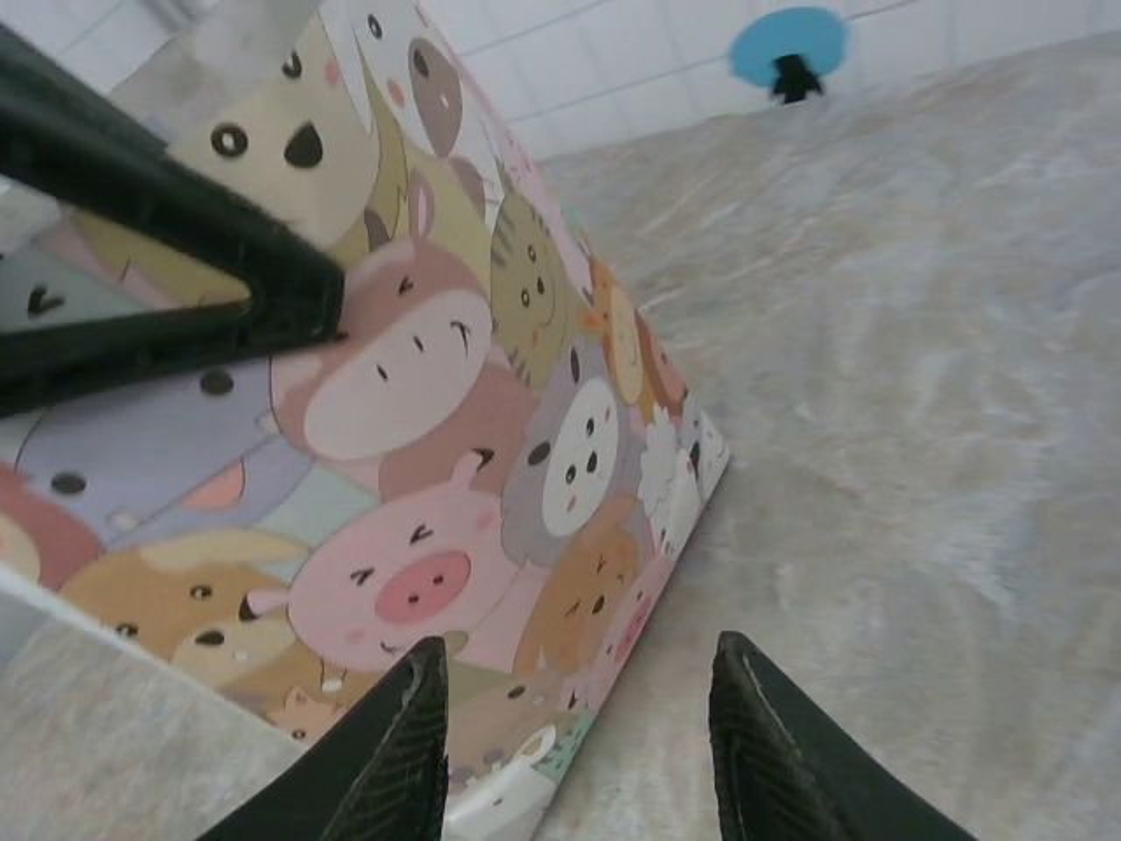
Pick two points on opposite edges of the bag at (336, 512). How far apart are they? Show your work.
Physical size ≈ 16.2 cm
Opposite edges: (225, 695), (540, 179)
Apparent size = √((540 - 225)² + (695 - 179)²) = 605 px
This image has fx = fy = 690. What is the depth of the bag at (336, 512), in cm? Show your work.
Distance = focal length × physical size / apparent size = 690 × 16.2 / 605 = 18.5 cm
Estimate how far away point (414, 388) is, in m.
0.169
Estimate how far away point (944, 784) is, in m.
0.227
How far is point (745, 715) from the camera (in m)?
0.077
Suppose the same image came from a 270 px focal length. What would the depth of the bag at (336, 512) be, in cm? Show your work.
Distance = focal length × physical size / apparent size = 270 × 16.2 / 605 = 7.2 cm
